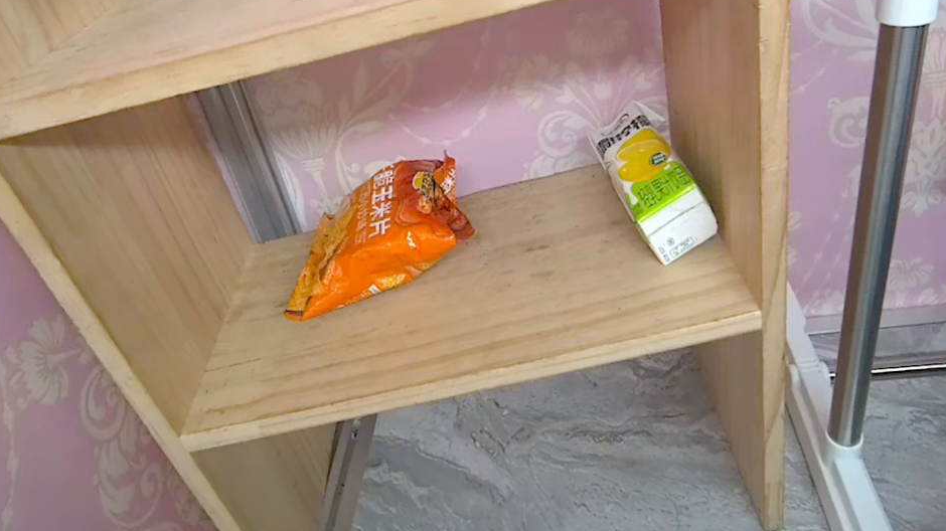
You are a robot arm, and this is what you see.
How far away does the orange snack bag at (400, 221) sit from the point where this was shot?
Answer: Depth: 469 millimeters.
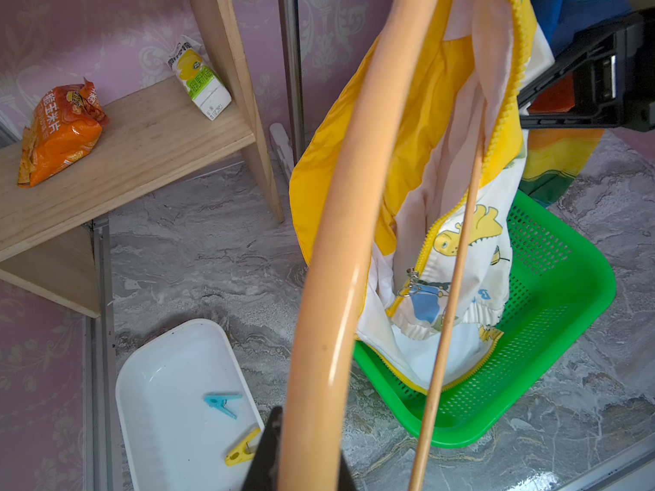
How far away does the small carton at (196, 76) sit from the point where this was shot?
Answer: Depth: 393 millimeters.
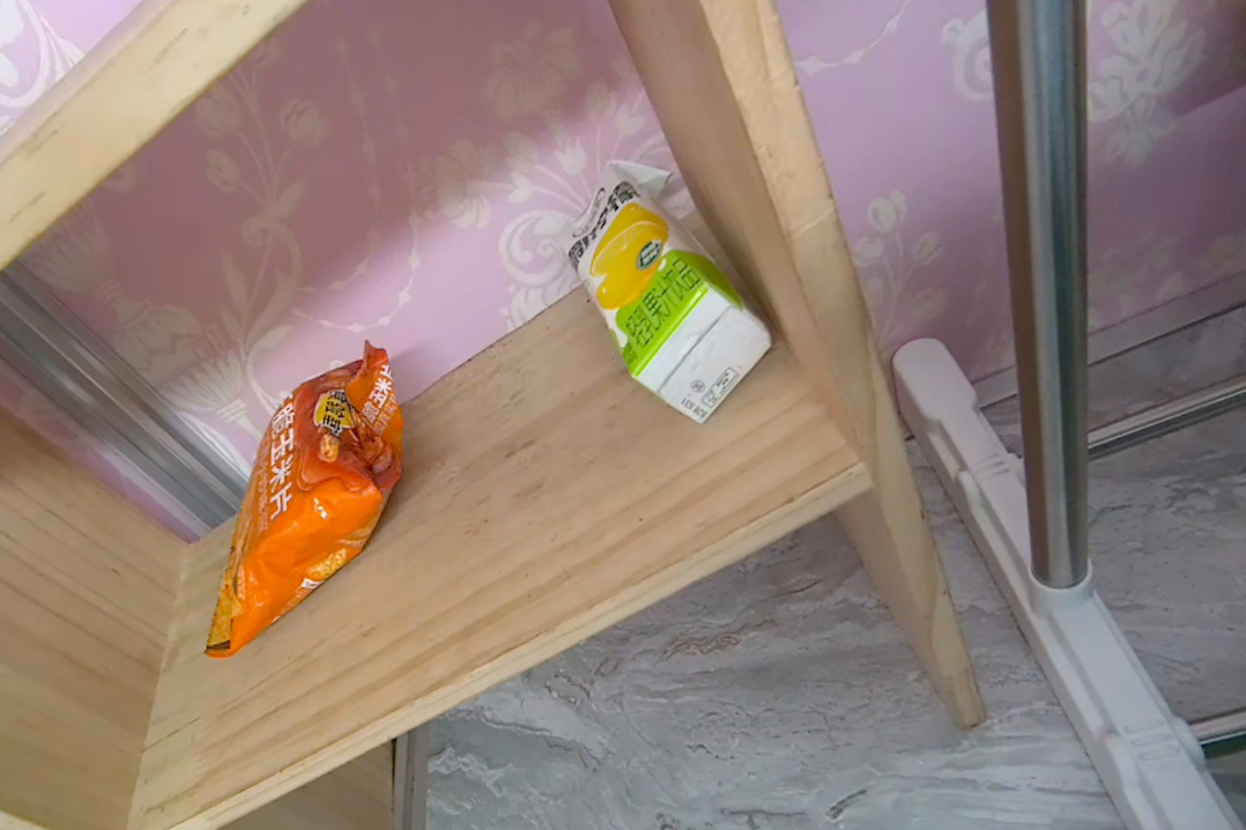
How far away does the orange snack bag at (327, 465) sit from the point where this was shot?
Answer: Depth: 358 millimeters.
